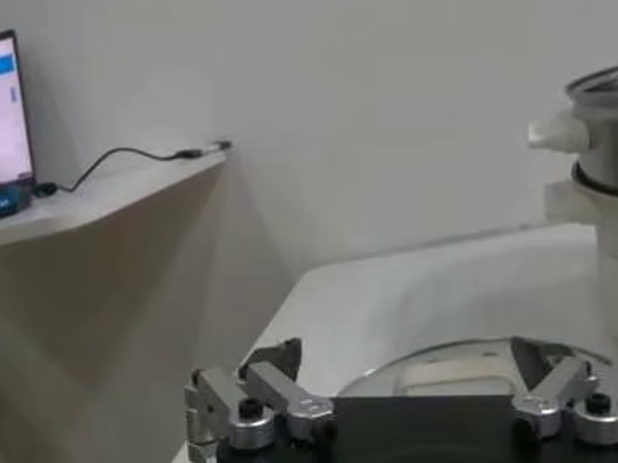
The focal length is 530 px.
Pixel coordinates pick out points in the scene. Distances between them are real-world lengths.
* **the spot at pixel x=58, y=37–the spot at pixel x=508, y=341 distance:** 80.0cm.
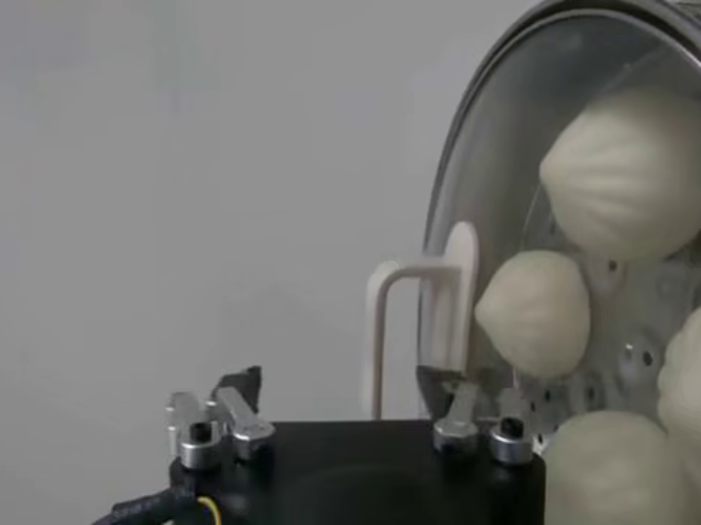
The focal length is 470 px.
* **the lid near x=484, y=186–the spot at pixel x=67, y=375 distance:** 50.8cm.
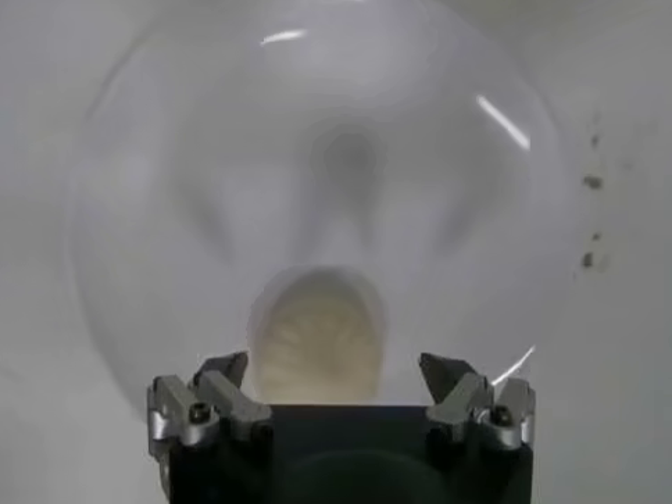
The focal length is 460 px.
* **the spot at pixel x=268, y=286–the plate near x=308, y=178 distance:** 7.5cm.
